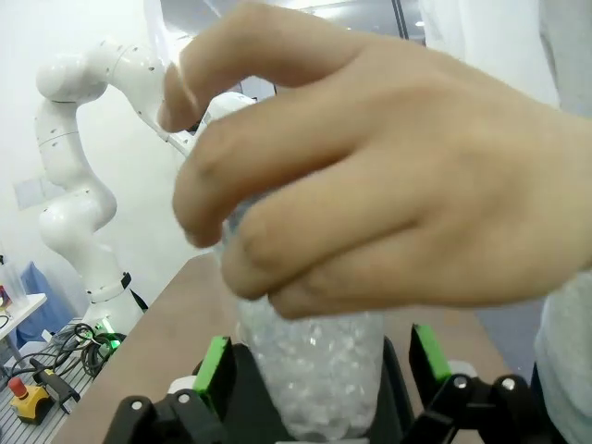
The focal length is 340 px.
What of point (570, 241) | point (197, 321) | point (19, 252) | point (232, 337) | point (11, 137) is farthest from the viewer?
point (19, 252)

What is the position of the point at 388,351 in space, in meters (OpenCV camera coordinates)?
(0.115, 0.139, 0.369)

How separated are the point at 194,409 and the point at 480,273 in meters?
0.089

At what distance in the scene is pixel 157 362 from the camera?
0.469m

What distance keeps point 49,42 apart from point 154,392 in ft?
7.078

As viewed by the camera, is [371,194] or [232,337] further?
[232,337]

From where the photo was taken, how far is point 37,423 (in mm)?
473

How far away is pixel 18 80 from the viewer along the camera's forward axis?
4.928 feet

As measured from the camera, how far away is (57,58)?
0.508 meters

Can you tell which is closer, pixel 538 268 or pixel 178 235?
pixel 538 268

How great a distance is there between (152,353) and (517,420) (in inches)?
21.12

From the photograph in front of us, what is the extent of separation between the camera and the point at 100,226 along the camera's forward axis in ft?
2.391

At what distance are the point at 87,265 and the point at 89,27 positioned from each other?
162.6 cm

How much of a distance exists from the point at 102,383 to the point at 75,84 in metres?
0.570

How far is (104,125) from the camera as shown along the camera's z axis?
158.1 centimetres

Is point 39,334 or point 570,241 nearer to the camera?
point 570,241

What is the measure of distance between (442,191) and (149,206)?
1858mm

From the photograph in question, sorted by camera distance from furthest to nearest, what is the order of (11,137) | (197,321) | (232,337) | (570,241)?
1. (11,137)
2. (197,321)
3. (232,337)
4. (570,241)

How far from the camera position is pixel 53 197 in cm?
180.1

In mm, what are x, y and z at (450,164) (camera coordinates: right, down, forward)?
(36, -15, 69)

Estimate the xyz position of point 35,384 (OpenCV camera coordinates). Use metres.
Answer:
(-0.613, 0.365, 0.585)

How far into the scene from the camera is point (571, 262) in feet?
0.228

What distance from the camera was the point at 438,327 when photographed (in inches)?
15.72
